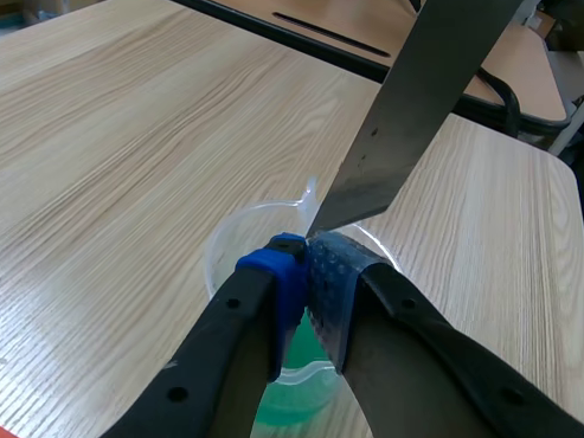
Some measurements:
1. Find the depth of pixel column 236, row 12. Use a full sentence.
Pixel column 236, row 12 has a depth from the camera of 65.8 cm.
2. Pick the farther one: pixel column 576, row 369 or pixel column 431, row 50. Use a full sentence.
Between pixel column 576, row 369 and pixel column 431, row 50, the one lying at greater depth is pixel column 576, row 369.
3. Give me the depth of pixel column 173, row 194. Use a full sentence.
Measured from the camera, pixel column 173, row 194 is 35.5 cm away.
